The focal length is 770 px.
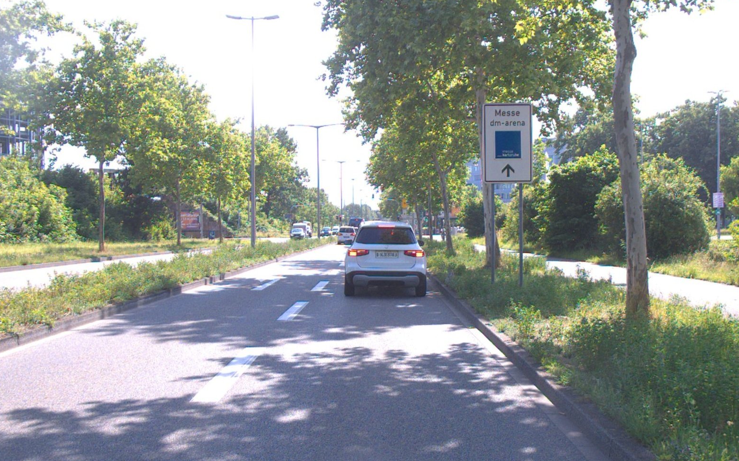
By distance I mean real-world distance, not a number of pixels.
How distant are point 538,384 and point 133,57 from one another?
35716mm

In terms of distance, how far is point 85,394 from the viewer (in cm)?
702

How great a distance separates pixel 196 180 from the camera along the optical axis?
58.5 m

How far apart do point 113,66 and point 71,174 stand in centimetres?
3976

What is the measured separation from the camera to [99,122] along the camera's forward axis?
126ft

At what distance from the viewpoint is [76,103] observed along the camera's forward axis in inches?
1652

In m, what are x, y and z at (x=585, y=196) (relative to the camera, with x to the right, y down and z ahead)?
(11.38, -1.69, 40.19)

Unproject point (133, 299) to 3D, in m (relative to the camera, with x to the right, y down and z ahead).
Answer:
(-4.39, 1.22, 14.43)

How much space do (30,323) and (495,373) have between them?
645 centimetres

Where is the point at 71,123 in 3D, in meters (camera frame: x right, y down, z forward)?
(-14.47, -4.95, 37.64)

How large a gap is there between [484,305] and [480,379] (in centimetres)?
521

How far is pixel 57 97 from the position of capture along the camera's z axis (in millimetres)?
38537

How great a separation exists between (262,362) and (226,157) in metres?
49.0

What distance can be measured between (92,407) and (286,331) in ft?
16.0

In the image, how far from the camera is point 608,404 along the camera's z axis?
221 inches

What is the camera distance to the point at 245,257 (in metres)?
29.4

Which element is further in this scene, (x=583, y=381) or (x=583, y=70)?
(x=583, y=70)

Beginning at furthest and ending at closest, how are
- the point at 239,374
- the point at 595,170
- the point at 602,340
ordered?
1. the point at 595,170
2. the point at 239,374
3. the point at 602,340

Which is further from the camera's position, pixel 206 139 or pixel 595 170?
pixel 206 139

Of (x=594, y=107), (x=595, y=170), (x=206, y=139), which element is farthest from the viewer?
(x=206, y=139)

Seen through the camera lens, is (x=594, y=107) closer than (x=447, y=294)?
No

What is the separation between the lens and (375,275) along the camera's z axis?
16.1 metres

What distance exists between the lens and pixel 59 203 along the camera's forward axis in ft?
215
